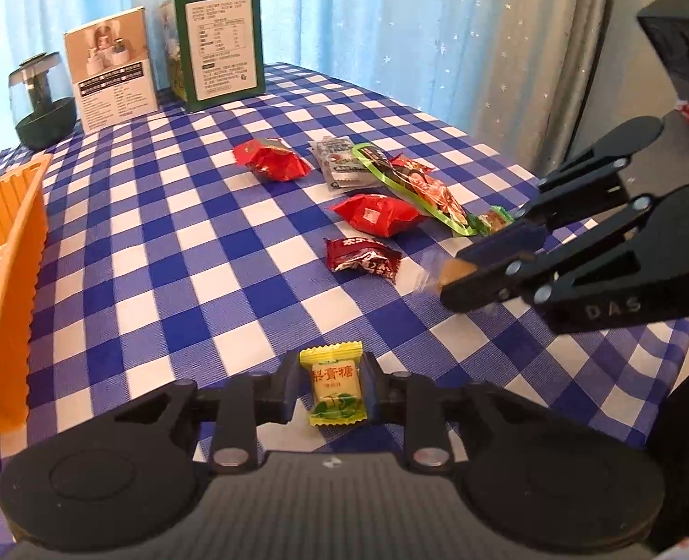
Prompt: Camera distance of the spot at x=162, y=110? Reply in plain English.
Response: Roughly 16.9 inches.

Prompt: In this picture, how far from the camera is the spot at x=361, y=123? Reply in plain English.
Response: Depth: 15.6 inches.

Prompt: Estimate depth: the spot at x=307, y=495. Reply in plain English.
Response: Around 2.0 inches.

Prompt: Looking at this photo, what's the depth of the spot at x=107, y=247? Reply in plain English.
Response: Its depth is about 8.9 inches.

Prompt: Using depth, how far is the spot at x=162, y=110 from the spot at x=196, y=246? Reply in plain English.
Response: Approximately 14.0 inches.

